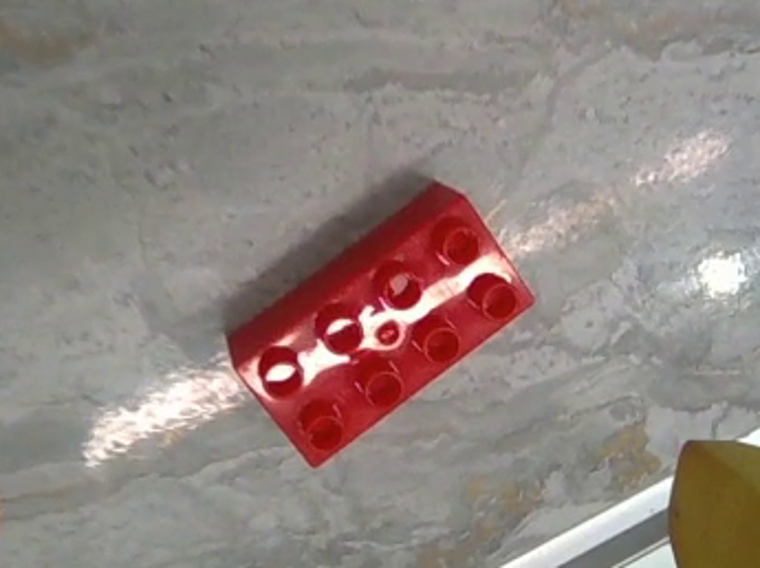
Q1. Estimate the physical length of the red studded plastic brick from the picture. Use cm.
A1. 6.3

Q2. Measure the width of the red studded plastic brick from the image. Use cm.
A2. 3.5

